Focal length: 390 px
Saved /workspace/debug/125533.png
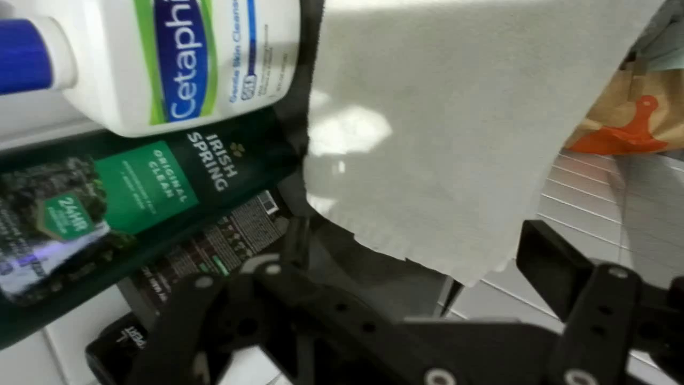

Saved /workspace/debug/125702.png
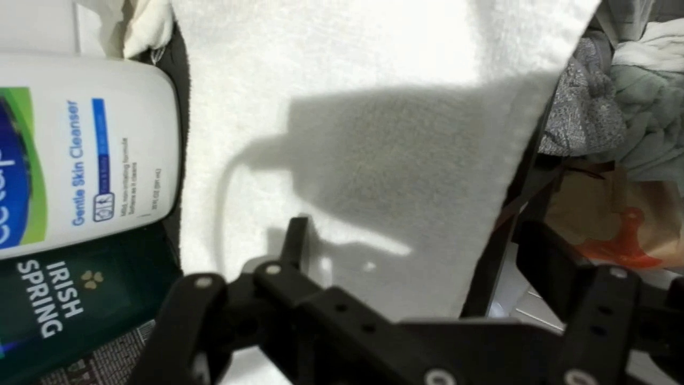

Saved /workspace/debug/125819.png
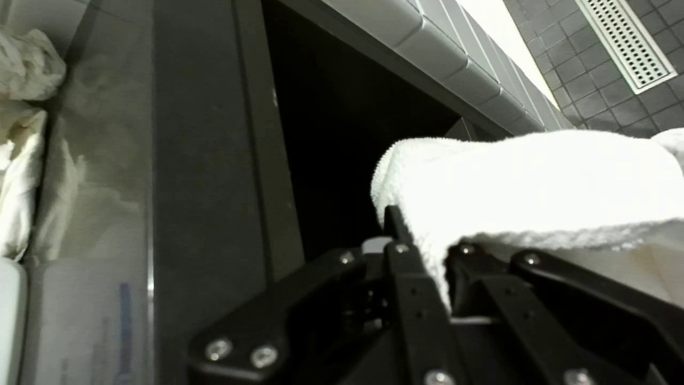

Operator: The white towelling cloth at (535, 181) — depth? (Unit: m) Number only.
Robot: 0.142
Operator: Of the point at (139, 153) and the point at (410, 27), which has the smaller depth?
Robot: point at (139, 153)
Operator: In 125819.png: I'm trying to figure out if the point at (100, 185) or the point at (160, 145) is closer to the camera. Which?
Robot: point at (160, 145)
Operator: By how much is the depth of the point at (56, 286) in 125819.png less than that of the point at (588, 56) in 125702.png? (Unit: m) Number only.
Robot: 0.366
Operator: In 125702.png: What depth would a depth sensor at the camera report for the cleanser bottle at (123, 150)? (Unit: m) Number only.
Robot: 0.215
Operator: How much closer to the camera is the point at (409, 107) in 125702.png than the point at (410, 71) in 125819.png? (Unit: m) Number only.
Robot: 0.177
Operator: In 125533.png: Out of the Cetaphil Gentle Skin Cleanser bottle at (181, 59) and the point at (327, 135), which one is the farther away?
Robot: point at (327, 135)
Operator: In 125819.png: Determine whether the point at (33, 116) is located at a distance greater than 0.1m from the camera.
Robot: yes
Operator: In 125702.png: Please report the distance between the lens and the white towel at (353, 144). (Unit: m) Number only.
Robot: 0.155
